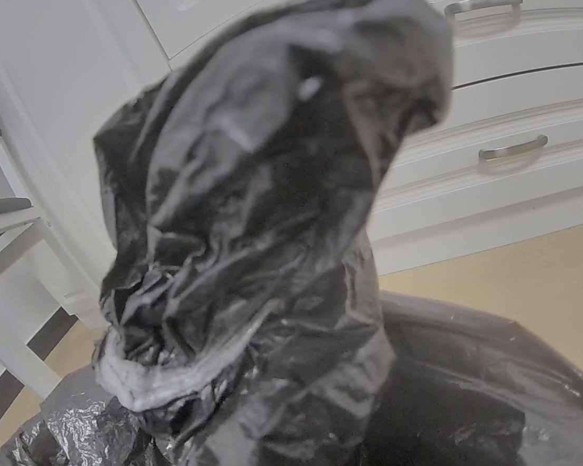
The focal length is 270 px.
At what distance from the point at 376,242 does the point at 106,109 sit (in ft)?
1.616

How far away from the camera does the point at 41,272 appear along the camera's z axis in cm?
62.5

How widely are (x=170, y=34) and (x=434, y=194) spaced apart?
42.7 centimetres

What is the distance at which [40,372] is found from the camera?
0.690 ft

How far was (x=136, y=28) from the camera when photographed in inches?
12.01

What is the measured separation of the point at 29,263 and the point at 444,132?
106.0 centimetres

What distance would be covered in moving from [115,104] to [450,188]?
523 millimetres

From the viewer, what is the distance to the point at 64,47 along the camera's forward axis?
0.315m

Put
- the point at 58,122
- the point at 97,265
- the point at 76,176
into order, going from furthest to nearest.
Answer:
the point at 97,265 > the point at 76,176 > the point at 58,122

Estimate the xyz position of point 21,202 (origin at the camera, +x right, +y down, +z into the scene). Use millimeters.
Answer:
(-514, -76, 377)

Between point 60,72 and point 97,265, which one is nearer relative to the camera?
point 60,72

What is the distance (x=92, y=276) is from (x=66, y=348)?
43.0 centimetres

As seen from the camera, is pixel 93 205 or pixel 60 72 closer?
pixel 60 72

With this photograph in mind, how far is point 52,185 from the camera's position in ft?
1.513

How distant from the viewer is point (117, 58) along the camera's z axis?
0.328 meters

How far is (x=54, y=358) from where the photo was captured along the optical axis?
69.2 centimetres

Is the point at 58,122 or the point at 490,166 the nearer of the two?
the point at 490,166

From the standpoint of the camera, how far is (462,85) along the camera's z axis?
0.976 feet

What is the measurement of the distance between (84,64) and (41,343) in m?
0.998

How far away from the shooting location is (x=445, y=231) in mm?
403

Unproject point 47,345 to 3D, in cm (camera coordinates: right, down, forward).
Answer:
(-93.1, 40.9, 73.4)

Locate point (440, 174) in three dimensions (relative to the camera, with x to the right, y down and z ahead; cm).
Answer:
(20.8, -8.4, 35.9)

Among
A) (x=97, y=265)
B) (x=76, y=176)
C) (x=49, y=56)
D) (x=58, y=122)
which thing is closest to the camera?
(x=49, y=56)
